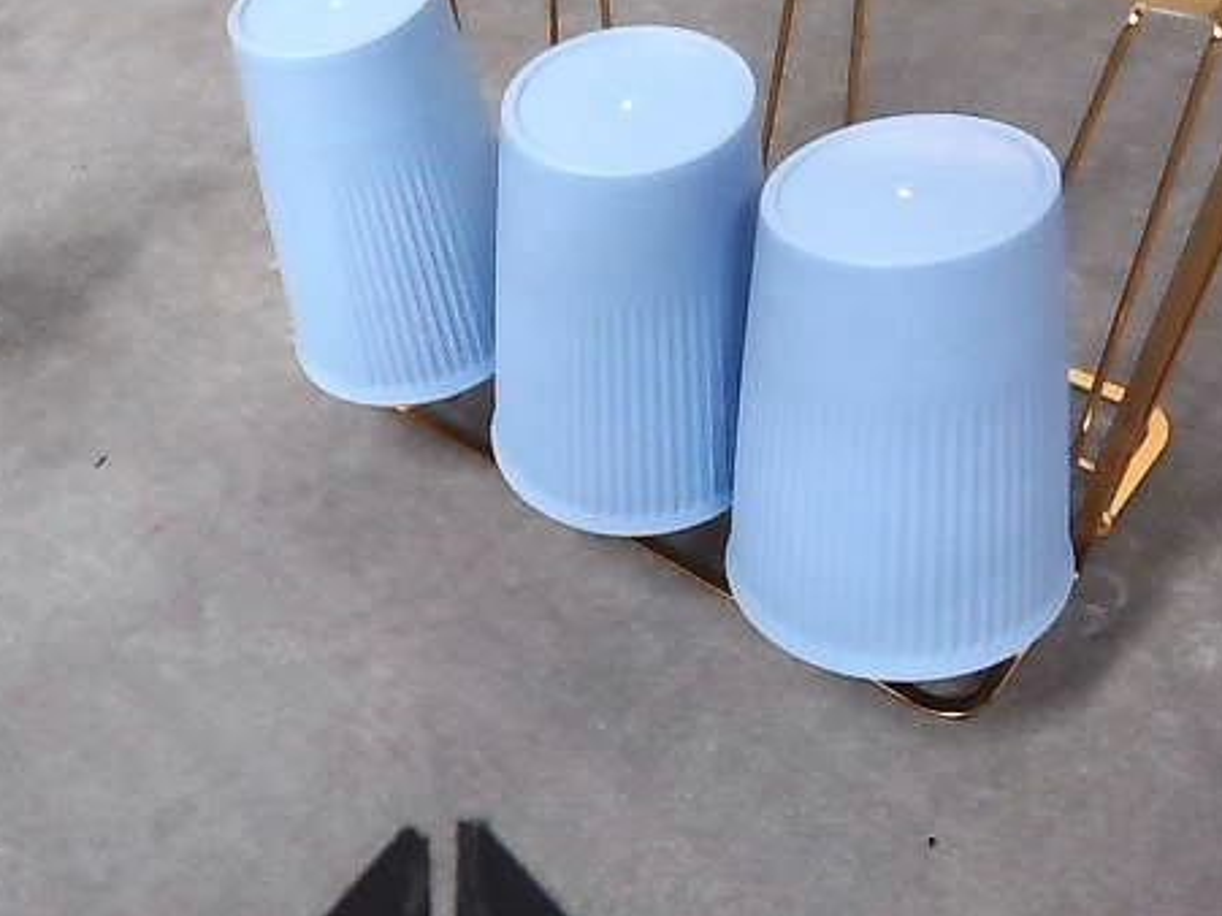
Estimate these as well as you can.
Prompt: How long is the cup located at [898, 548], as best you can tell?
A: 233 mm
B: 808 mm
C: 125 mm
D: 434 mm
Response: C

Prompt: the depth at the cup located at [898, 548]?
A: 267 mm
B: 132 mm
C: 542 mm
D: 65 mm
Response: A

